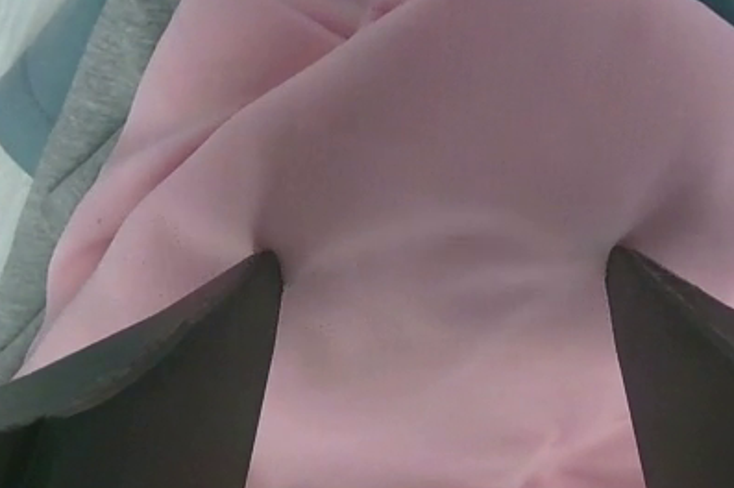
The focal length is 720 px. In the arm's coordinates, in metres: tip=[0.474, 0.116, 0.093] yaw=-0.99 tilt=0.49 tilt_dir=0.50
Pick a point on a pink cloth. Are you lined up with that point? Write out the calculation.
Pink cloth: at (442, 143)
Where the gripper would land: (440, 265)
Error right in the image ≈ 0.000 m
Error up in the image ≈ 0.030 m
Image right, in the arm's axes = (cos(yaw), sin(yaw)) = (cos(-0.99), sin(-0.99)) = (0.549, -0.836)
Image up, in the arm's axes = (-sin(yaw), cos(yaw)) = (0.836, 0.549)
Move = error right × image right + error up × image up = 0.000 × (0.549, -0.836) + 0.030 × (0.836, 0.549) = (0.025, 0.016) m
Target = tip + move = (0.474, 0.116) + (0.025, 0.016) = (0.499, 0.132) m
Length of the move = √(0.025² + 0.016²) = 0.030 m
Lined up (within 0.02 m)? 0.030 ≥ 0.02, so no
